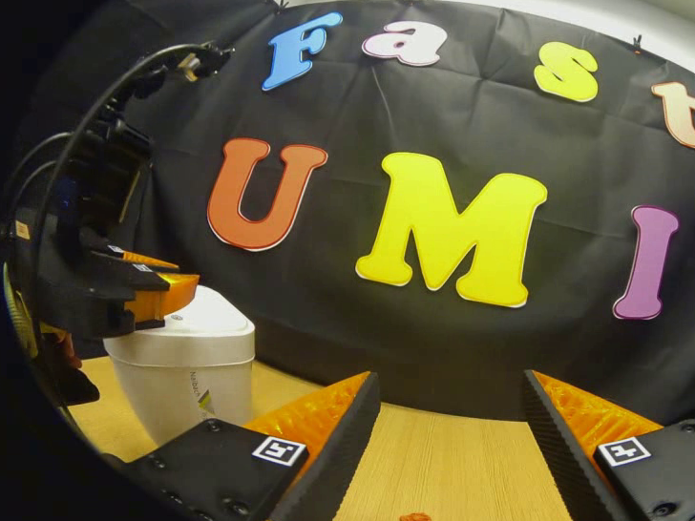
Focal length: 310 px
Query: What distance is the surface at column 307, row 402 from the camera at?
Result: 12.6 cm
Query: For this image, determine the depth of the surface at column 413, row 225.
Result: 64.8 cm
Query: Of the surface at column 411, row 48 and the surface at column 262, row 49, which lies nearer to the camera?
Result: the surface at column 411, row 48
Query: Please tell me the depth of the surface at column 444, row 204 as seen from the camera.
Result: 62.9 cm
Query: how about the surface at column 454, row 329, is it farther than 120 cm from the camera
Reply YES or NO.
Result: NO
Query: Let me know the depth of the surface at column 607, row 95.
Result: 54.0 cm
Query: Using depth, how far is the surface at column 444, row 204 from the surface at column 454, row 329?
Result: 31.5 cm
